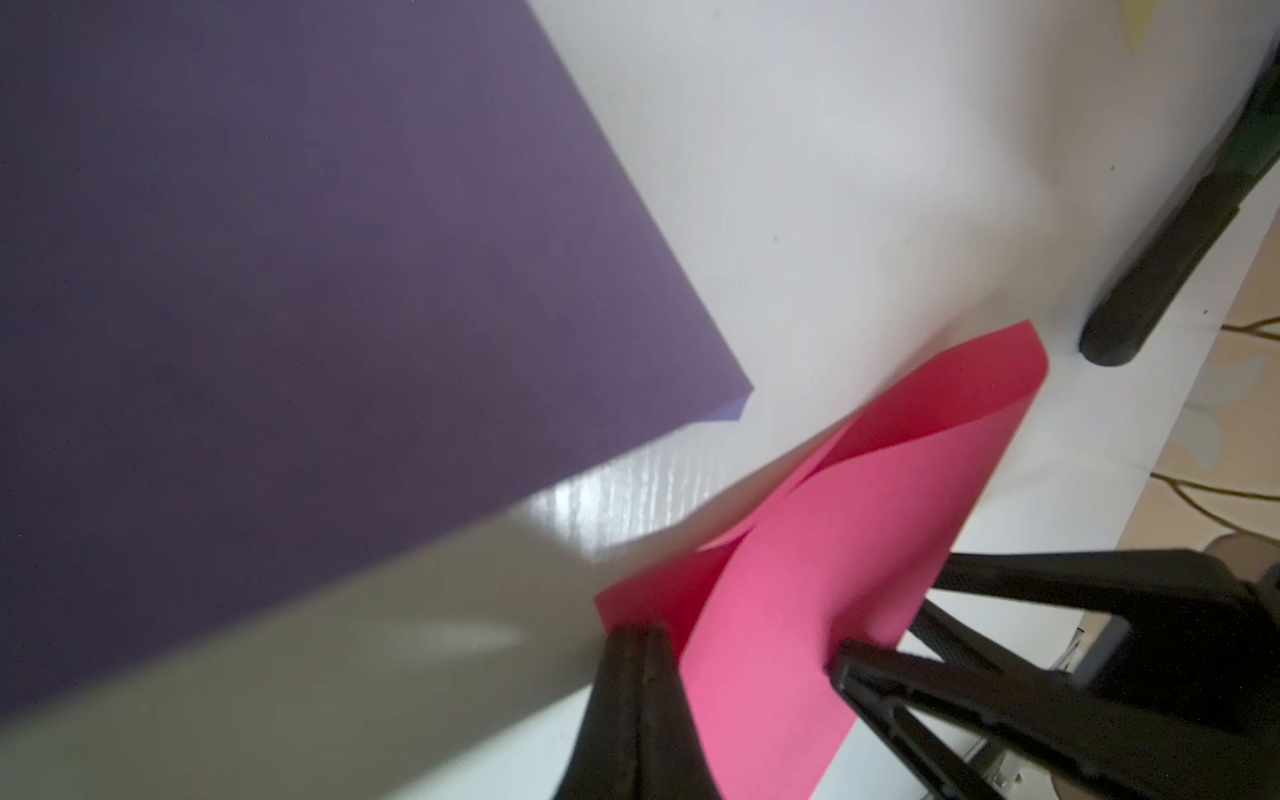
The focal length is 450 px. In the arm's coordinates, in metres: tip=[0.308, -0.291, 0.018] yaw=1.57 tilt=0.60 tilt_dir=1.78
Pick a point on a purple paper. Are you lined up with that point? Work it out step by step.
Purple paper: pixel (353, 309)
Where the gripper would land if lowered vertically: (623, 631)
Gap right in the image ≈ -0.038 m
Gap up in the image ≈ 0.071 m
Image right, in the arm's axes = (cos(yaw), sin(yaw)) = (cos(1.57), sin(1.57)) = (0.001, 1.000)
Image up, in the arm's axes = (-sin(yaw), cos(yaw)) = (-1.000, 0.001)
Move = gap right × image right + gap up × image up = -0.038 × (0.001, 1.000) + 0.071 × (-1.000, 0.001) = (-0.071, -0.038) m
Target = tip + move = (0.308, -0.291) + (-0.071, -0.038) = (0.237, -0.329) m
Distance to move = √((-0.071)² + (-0.038)²) = 0.081 m
Lined up (within 0.02 m)? 0.081 ≥ 0.02, so no
